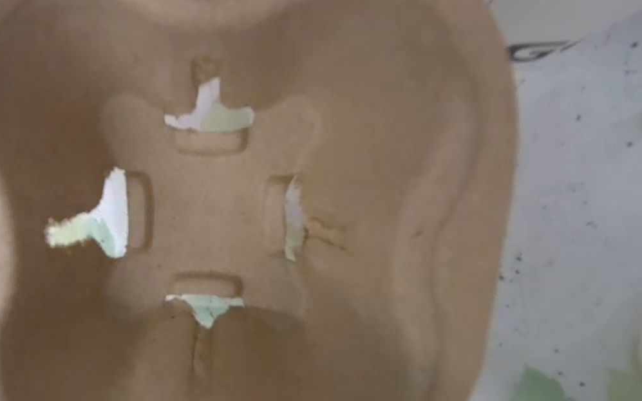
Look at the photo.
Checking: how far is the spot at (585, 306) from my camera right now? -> 0.205 m
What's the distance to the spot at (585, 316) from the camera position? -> 0.205 m
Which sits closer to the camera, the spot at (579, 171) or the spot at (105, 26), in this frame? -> the spot at (105, 26)
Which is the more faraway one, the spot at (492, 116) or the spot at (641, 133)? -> the spot at (641, 133)
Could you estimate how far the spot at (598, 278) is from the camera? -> 0.207 m
